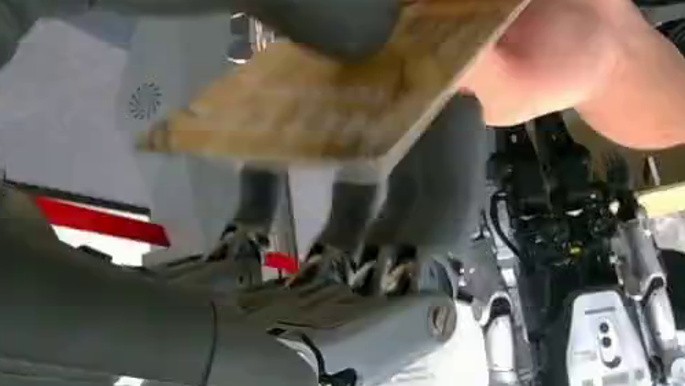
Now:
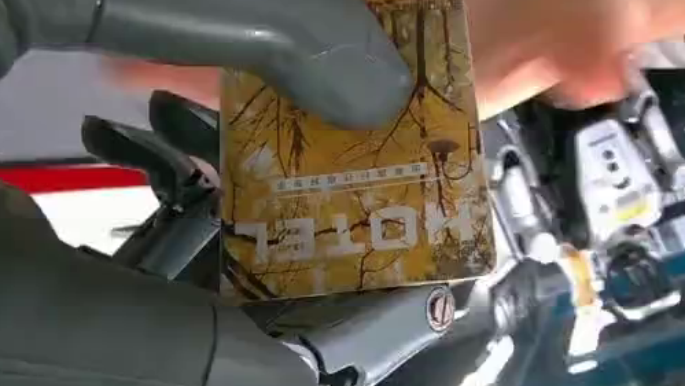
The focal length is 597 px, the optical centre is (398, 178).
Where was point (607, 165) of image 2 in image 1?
[600, 338]
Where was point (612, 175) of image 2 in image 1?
[604, 350]
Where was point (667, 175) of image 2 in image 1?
[663, 365]
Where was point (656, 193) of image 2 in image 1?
[648, 381]
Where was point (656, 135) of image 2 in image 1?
[659, 320]
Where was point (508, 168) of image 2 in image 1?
[496, 315]
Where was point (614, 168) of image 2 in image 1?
[606, 343]
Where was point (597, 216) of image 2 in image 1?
out of view
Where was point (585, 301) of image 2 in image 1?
out of view
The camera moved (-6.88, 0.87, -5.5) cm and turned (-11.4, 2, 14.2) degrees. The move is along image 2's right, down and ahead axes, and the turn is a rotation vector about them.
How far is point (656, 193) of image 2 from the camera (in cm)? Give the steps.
Match in image 1: (648, 381)
Lens distortion: small
Without the rotation = (648, 381) rotated by (11.4, -2, -14.2) degrees = (641, 194)
Disparity in x = 641 - 656 = -15 px
Pixels from centre = 641 - 398 = 243 px
Depth = (focal length * move right - pixels from centre * move ahead) / disparity = (597 * (-6.88) - 243 * (-5.5)) / (-15) = (-4107.36 - (-1336.5)) / (-15) = -2770.86 / (-15) = 184.7 cm
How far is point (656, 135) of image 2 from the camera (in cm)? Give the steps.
Match in image 1: (659, 320)
Lens distortion: small
Without the rotation = (659, 320) rotated by (11.4, -2, -14.2) degrees = (642, 136)
Disparity in x = 642 - 656 = -14 px
Pixels from centre = 642 - 398 = 244 px
Depth = (focal length * move right - pixels from centre * move ahead) / disparity = (597 * (-6.88) - 244 * (-5.5)) / (-14) = (-4107.36 - (-1342)) / (-14) = -2765.36 / (-14) = 197.5 cm
